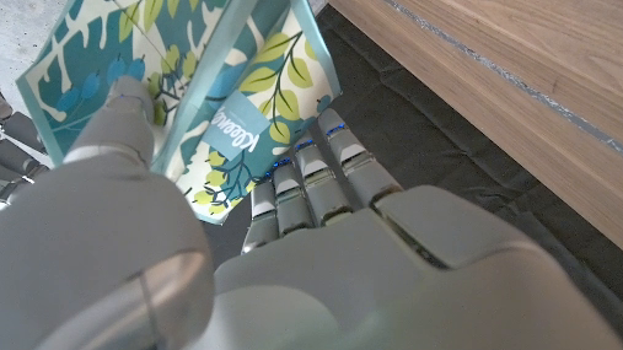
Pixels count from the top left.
Does the spot at pixel <434, 74> appear closer to the camera than the spot at pixel <543, 87> in this picture?
No

camera to the spot at pixel <412, 172> distance pls
[inches]
25.7

Relative to the camera, is the spot at pixel <376, 103> farther off than the spot at pixel <579, 249>?
Yes

What's the camera's distance to the spot at pixel <586, 262> (inches)?
19.1

From where this photo was taken, how far away is the spot at pixel <610, 317> (inches)?
18.2

dist the spot at pixel <412, 172> to the spot at pixel <543, 87> (inches)?
13.6

